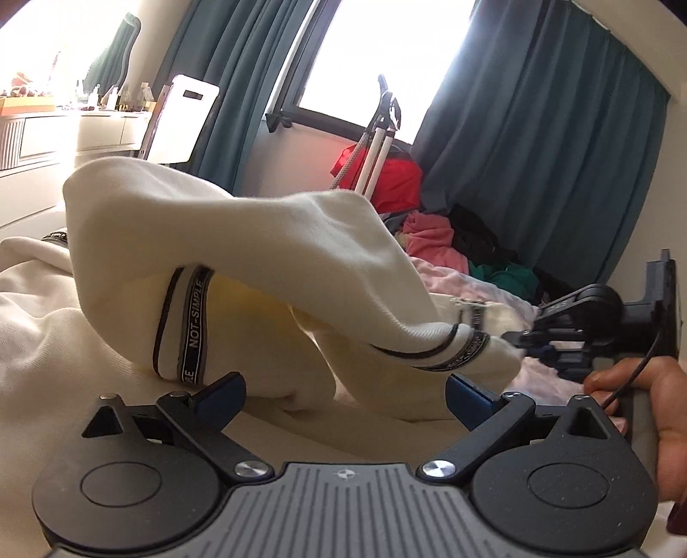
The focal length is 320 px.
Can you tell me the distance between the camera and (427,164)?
58.61 inches

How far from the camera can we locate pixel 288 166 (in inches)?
63.41

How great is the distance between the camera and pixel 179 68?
1.287 m

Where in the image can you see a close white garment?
(257, 241)

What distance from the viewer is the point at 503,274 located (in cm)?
126.8

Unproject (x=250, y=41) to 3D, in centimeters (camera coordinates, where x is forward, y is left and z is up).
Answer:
(123.6, 51.4, 137.0)

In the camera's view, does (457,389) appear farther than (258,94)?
No

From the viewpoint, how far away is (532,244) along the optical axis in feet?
5.266

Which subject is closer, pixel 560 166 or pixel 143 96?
pixel 143 96

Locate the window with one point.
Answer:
(387, 55)

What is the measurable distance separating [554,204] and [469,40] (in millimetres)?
1045

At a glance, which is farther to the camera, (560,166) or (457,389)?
(560,166)

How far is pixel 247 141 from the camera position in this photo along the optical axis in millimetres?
1495

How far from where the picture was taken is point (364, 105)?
5.062 feet

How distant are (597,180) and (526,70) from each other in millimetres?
792

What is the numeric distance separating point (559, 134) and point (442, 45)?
0.830 m

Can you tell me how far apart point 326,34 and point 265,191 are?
1.033 meters

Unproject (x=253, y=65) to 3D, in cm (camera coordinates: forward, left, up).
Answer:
(131.8, 49.2, 123.6)

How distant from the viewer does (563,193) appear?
1.457m

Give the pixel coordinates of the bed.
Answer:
(51, 343)
